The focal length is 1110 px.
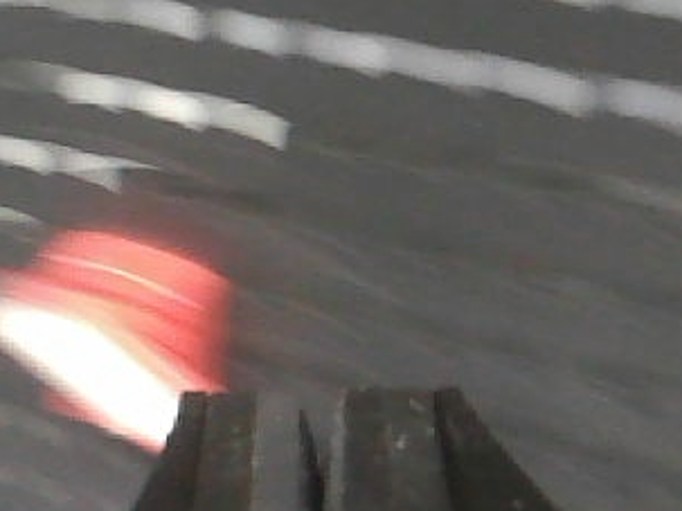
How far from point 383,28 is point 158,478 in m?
0.097

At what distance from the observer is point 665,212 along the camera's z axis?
172 millimetres

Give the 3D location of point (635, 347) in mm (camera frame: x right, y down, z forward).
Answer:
(48, 15, 184)

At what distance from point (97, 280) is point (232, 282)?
25mm

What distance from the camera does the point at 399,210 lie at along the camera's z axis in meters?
0.189

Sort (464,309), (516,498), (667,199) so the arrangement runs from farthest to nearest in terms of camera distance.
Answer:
(464,309) → (667,199) → (516,498)

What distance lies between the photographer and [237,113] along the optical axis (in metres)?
0.192

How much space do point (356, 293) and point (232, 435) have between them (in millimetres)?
94

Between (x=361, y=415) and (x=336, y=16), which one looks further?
(x=336, y=16)

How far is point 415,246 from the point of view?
191 millimetres

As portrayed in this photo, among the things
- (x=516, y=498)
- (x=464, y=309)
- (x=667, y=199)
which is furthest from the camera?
(x=464, y=309)

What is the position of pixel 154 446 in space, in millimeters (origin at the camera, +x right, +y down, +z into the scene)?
(-39, 40, 236)

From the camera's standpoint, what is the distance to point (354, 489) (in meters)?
0.095

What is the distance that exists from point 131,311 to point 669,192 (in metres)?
0.098

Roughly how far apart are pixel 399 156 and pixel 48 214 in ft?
0.249

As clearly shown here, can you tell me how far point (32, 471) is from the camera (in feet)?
0.830

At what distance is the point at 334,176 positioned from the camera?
19.1 centimetres

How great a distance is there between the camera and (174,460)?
0.102m

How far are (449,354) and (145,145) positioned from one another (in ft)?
0.218

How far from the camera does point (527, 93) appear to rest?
0.171 metres

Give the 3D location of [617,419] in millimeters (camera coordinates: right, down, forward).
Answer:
(46, 27, 191)

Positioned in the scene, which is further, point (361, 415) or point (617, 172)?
point (617, 172)
